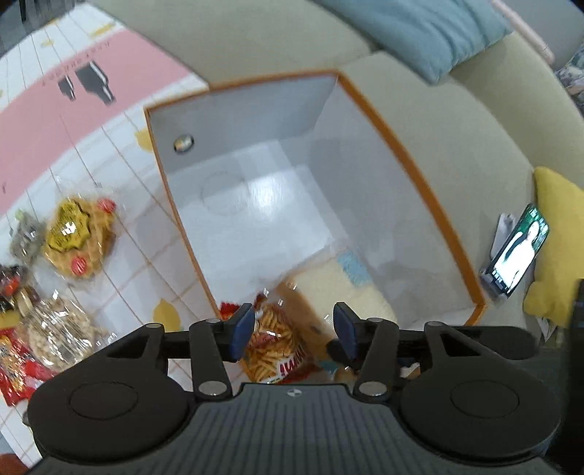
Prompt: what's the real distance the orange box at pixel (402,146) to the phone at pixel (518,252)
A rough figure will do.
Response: distance from the orange box at pixel (402,146) to the phone at pixel (518,252) is roughly 12 in

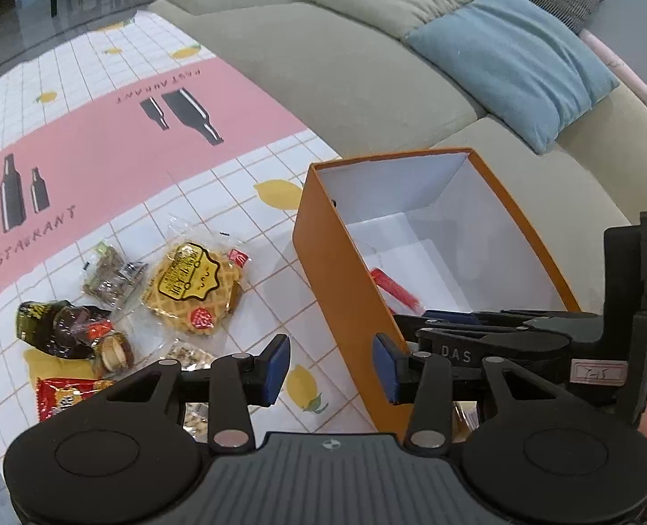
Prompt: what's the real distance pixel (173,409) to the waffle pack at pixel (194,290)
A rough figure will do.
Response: distance from pixel (173,409) to the waffle pack at pixel (194,290) is roughly 9 in

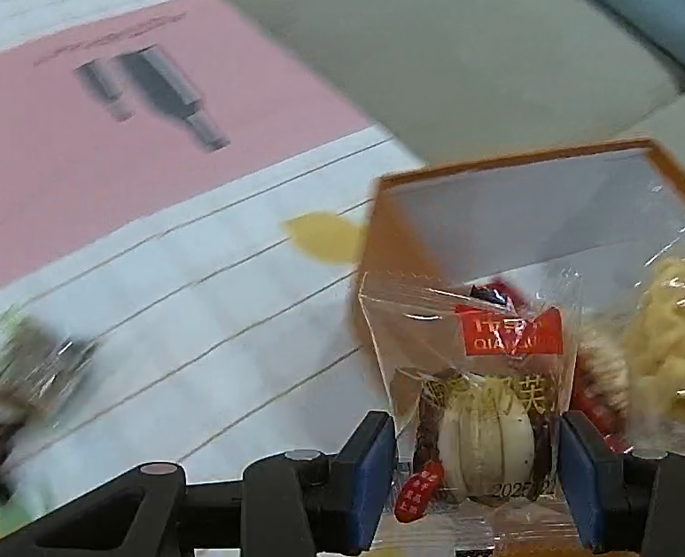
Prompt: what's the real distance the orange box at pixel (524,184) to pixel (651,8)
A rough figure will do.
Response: distance from the orange box at pixel (524,184) to pixel (651,8) is roughly 20 in

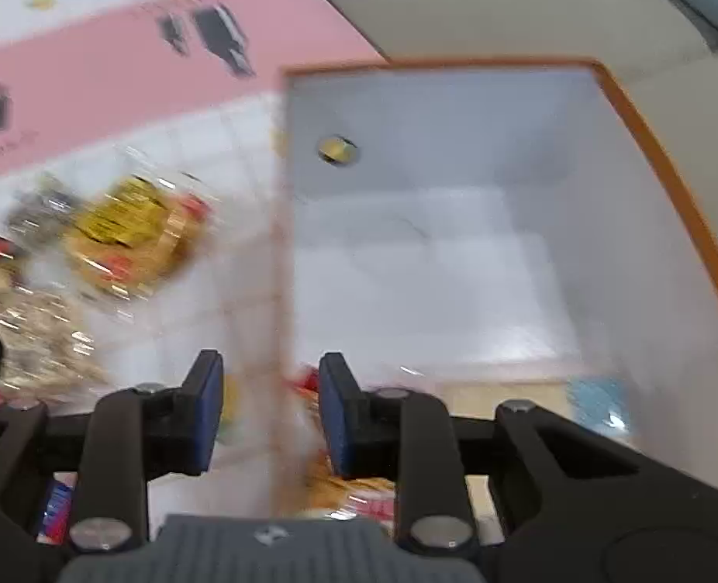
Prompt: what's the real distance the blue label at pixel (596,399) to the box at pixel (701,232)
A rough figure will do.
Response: distance from the blue label at pixel (596,399) to the box at pixel (701,232) is roughly 4 in

